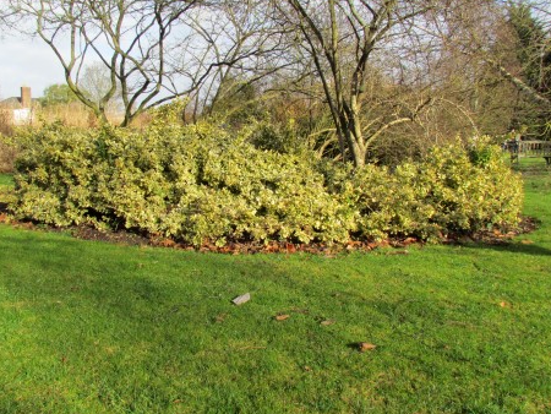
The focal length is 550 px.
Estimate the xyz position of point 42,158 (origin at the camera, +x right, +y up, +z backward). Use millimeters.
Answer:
(-3977, 823, -9164)

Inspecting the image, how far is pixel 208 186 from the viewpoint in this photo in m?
7.85

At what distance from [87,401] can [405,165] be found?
6156 mm

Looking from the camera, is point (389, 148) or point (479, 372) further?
point (389, 148)

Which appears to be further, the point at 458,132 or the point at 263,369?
the point at 458,132

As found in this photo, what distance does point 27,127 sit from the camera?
10210 millimetres

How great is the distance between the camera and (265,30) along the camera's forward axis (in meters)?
10.7

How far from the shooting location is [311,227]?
7.38 meters

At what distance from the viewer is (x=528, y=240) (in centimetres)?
787

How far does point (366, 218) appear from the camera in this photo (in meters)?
7.60

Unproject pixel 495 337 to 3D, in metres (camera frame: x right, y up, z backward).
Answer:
(1.59, -0.94, -4.13)

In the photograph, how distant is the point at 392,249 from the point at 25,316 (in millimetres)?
4603

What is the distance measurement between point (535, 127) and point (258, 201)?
6.69 meters

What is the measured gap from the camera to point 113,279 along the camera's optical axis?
549 centimetres

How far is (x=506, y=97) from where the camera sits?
12.2m

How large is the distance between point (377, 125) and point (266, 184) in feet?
16.1

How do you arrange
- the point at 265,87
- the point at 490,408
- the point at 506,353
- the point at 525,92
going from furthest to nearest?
1. the point at 265,87
2. the point at 525,92
3. the point at 506,353
4. the point at 490,408

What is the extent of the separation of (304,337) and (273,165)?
409cm

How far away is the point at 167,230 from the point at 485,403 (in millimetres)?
5079

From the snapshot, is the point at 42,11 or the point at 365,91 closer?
the point at 365,91

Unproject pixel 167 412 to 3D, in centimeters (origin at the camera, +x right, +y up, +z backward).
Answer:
(-60, -112, -304)

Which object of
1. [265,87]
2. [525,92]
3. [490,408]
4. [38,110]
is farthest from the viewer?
[38,110]

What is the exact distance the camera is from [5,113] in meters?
22.0
